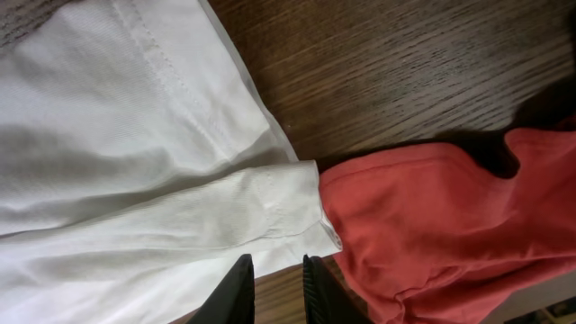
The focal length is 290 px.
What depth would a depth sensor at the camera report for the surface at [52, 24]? I'd estimate 0.098 m.
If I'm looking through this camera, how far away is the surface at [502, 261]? 0.183 m.
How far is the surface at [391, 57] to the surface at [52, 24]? 0.128 m or so.
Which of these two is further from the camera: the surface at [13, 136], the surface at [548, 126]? That's the surface at [548, 126].
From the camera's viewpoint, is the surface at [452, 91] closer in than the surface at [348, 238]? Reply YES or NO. YES
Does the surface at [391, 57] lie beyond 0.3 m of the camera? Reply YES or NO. NO
